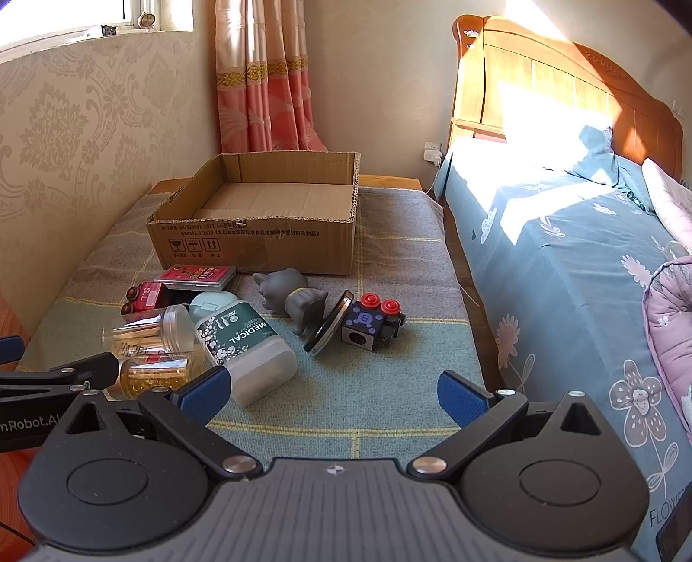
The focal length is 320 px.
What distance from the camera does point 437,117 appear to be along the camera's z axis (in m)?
1.366

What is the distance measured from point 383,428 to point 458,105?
140.2 centimetres

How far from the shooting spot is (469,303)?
1.119 meters

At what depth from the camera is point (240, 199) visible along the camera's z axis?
0.503 meters

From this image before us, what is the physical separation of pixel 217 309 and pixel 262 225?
0.101 m

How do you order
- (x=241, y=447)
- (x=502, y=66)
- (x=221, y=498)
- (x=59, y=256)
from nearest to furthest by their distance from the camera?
(x=221, y=498) → (x=241, y=447) → (x=59, y=256) → (x=502, y=66)

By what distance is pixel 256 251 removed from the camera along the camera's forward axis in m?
0.363

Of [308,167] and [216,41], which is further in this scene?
[216,41]

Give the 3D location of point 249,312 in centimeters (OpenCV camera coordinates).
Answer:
(-7.8, 1.5, 28.8)

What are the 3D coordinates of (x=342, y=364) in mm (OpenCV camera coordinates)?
(8, 64, 298)

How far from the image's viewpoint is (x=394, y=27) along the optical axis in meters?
1.059

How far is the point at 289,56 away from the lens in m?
0.933

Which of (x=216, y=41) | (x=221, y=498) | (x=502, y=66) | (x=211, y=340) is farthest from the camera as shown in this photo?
(x=502, y=66)

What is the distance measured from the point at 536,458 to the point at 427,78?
5.369ft

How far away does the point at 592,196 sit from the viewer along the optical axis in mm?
915

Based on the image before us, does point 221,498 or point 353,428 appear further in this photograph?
point 353,428

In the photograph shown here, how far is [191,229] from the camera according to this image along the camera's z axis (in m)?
0.342

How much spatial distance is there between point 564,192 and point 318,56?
1.185 meters

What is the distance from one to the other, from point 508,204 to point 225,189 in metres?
0.755

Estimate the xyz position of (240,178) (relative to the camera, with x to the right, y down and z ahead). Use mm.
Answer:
(-173, -217, 546)

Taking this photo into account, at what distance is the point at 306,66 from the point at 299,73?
17.7 centimetres

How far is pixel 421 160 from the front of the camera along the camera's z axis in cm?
153.2
